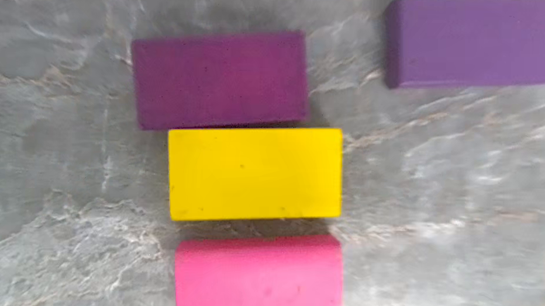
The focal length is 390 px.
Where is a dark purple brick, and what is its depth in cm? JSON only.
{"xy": [220, 80], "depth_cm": 13.2}
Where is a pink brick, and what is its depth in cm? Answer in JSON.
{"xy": [259, 284], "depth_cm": 13.9}
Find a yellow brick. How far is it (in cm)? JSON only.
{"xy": [255, 173], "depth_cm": 13.5}
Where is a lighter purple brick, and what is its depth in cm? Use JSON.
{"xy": [472, 41], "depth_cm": 13.6}
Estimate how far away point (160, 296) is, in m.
0.152
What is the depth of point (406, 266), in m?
0.157
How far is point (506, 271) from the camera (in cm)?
16.0
